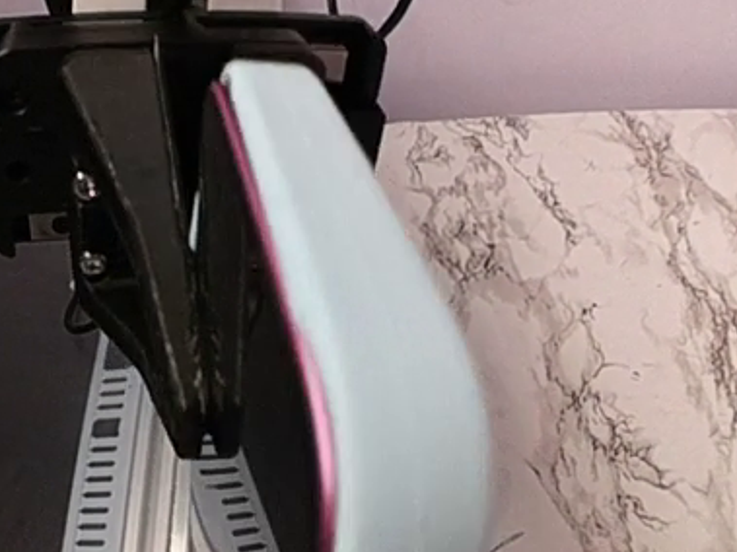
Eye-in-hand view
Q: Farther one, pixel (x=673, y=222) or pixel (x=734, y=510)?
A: pixel (x=673, y=222)
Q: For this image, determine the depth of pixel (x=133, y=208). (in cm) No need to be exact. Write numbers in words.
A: eleven centimetres
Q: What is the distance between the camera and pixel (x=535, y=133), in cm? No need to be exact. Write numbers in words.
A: sixty-two centimetres
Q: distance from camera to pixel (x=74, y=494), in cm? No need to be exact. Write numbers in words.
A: thirty-seven centimetres
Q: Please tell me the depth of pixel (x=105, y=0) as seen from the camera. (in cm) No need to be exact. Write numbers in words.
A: fifteen centimetres
